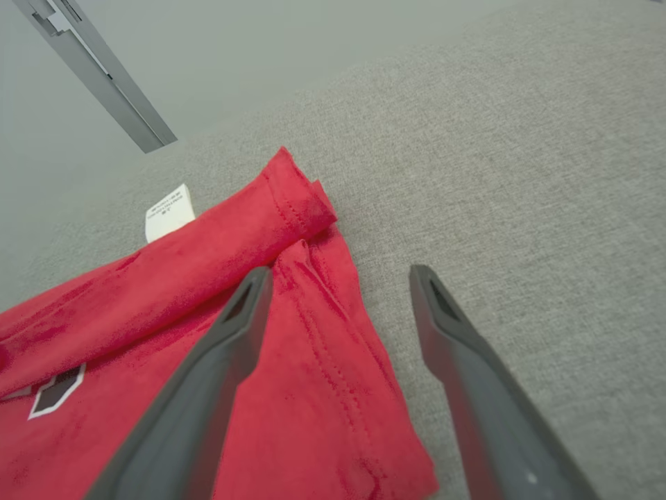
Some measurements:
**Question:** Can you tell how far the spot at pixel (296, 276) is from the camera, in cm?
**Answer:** approx. 14.1 centimeters

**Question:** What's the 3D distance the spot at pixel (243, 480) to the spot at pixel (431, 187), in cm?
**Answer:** approx. 14.5 centimeters

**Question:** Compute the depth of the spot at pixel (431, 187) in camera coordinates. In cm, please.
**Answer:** approx. 17.1 centimeters

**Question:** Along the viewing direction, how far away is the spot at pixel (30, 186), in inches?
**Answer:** approx. 26.4 inches

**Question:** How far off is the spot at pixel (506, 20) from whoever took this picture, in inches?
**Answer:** approx. 10.9 inches

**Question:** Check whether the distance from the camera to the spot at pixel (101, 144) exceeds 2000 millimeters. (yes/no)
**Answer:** no

